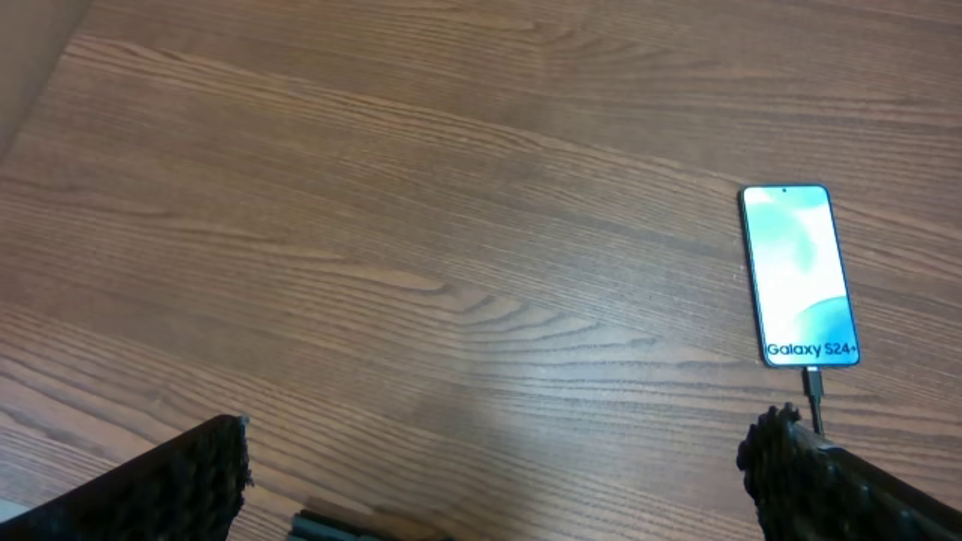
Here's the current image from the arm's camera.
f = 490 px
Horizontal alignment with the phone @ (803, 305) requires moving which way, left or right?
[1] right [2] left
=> 1
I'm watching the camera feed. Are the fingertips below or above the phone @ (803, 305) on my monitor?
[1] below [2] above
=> 1
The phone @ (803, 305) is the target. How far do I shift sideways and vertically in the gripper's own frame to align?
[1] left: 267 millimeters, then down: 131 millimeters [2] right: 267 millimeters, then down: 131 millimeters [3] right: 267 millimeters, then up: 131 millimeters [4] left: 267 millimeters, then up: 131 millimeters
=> 2
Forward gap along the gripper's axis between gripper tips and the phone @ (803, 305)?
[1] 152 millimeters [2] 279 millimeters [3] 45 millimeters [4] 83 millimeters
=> 2
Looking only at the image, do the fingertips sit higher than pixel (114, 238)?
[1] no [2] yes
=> 1
